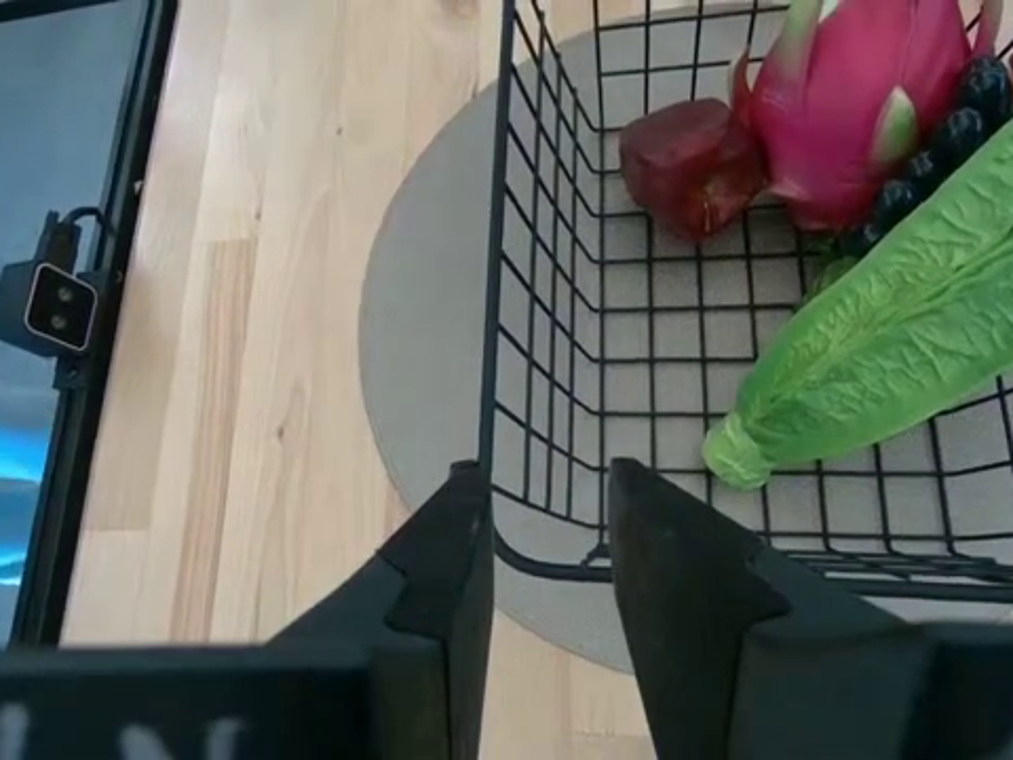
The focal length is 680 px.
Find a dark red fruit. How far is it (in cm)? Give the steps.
Position in the image: (693, 165)
Opposite edges: (647, 116), (737, 214)
Apparent span = sqrt((737 - 647)^2 + (214 - 116)^2) = 133 px
Physical span ≈ 6.6 cm
Distance = focal length * physical span / apparent span = 680 * 6.6 / 133 = 33.7 cm
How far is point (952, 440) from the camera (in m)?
0.31
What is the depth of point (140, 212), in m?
0.47
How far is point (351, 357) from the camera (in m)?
0.39
